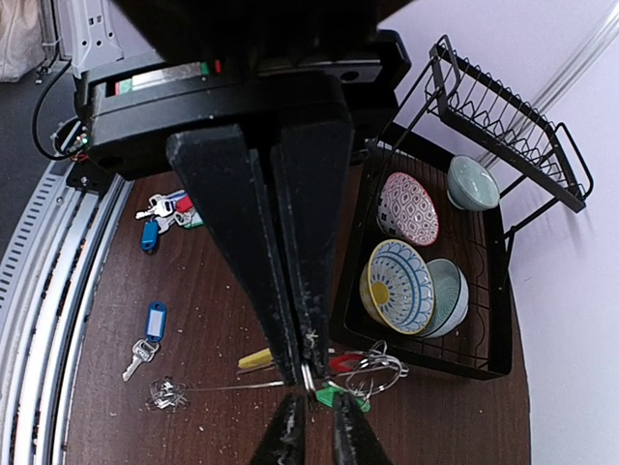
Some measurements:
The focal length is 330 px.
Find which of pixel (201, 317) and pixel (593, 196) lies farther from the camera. pixel (593, 196)
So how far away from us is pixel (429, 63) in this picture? 40.7 centimeters
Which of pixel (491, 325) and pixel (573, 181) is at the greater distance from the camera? pixel (491, 325)
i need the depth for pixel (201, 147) 7.1 centimeters
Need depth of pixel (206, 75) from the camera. 7.4 centimeters
